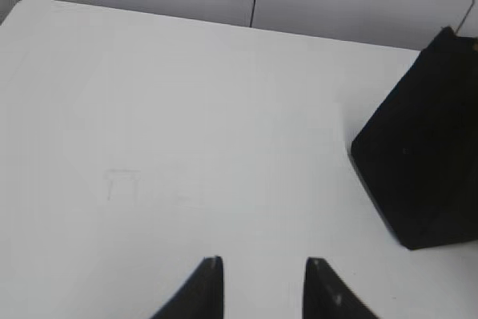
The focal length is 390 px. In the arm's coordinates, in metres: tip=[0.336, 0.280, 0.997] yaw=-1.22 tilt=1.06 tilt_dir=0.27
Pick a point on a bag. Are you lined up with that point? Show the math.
Bag: pixel (436, 147)
Going straight down, the gripper lands: below the picture
Error right in the picture ≈ 0.167 m
Error up in the picture ≈ 0.188 m
Picture right, in the arm's axes = (cos(yaw), sin(yaw)) = (cos(-1.22), sin(-1.22)) = (0.344, -0.939)
Picture up, in the arm's axes = (-sin(yaw), cos(yaw)) = (0.939, 0.344)
Move = error right × picture right + error up × picture up = 0.167 × (0.344, -0.939) + 0.188 × (0.939, 0.344) = (0.234, -0.092) m
New position = tip + move = (0.336, 0.280) + (0.234, -0.092) = (0.570, 0.188) m
Length of the move = √(0.234² + (-0.092)²) = 0.251 m
Lined up (within 0.02 m)? 0.251 ≥ 0.02, so no
